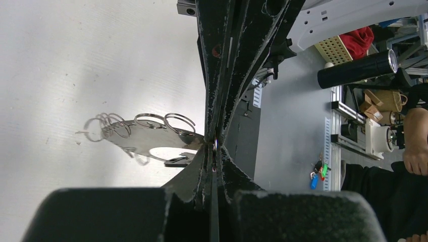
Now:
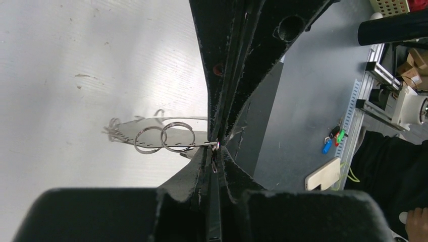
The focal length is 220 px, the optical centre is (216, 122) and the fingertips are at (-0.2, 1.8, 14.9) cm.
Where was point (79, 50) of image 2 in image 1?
[80, 110]
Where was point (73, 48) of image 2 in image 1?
[75, 108]
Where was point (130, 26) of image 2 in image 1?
[126, 86]
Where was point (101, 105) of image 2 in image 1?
[99, 159]
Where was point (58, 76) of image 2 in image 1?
[60, 135]
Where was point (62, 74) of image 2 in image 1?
[64, 133]
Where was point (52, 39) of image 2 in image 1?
[57, 102]
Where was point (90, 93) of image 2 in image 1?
[89, 148]
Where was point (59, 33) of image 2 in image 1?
[63, 96]
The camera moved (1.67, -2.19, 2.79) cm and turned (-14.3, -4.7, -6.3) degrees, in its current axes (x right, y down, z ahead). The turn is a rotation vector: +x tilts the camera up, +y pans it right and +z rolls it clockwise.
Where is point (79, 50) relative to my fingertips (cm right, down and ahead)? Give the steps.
Same point in image 1: (80, 110)
Lens distortion: small
Corrected for the turn = (80, 110) rotated by (14.3, 4.7, 6.3) degrees = (103, 41)
Parallax in x = 103 - 79 = 24 px
Pixels from centre = 103 - 216 = -113 px
Depth = (focal length × move right - pixels from centre × move ahead) / parallax = (220 × 1.67 - (-113) × 2.79) / 24 = (367.4 - (-315.27)) / 24 = 682.67 / 24 = 28.4 cm
Right of the camera ≈ -17.9 cm
Down from the camera ≈ -9.5 cm
Offset = (right, down, depth) - fingertips = (-17.9, -9.5, 28.4) - (-0.2, 1.8, 14.9) = (-17.7, -11.3, 13.5) cm
Between the fingers? no
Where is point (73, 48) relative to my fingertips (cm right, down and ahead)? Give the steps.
Same point in image 1: (75, 108)
Lens distortion: small
Corrected for the turn = (75, 108) rotated by (14.3, 4.7, 6.3) degrees = (98, 38)
Parallax in x = 98 - 73 = 25 px
Pixels from centre = 98 - 216 = -118 px
Depth = (focal length × move right - pixels from centre × move ahead) / parallax = (220 × 1.67 - (-118) × 2.79) / 25 = (367.4 - (-329.22)) / 25 = 696.62 / 25 = 27.9 cm
Right of the camera ≈ -18.5 cm
Down from the camera ≈ -9.6 cm
Offset = (right, down, depth) - fingertips = (-18.5, -9.6, 27.9) - (-0.2, 1.8, 14.9) = (-18.3, -11.4, 13.0) cm
Between the fingers? no
